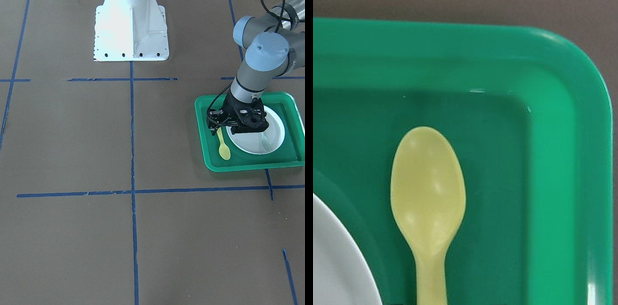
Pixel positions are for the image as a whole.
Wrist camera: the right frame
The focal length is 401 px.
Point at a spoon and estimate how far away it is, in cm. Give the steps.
Position in the image: (428, 197)
Opposite edges: (396, 222), (461, 222)
Size in the image = 461 - 396 = 65 px
Actual size ≈ 2.9 cm
Distance from the camera = focal length · actual size / size in the image = 401 · 2.9 / 65 = 17.9 cm
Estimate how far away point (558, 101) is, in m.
0.179
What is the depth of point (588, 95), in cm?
16.7
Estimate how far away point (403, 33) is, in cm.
16.0
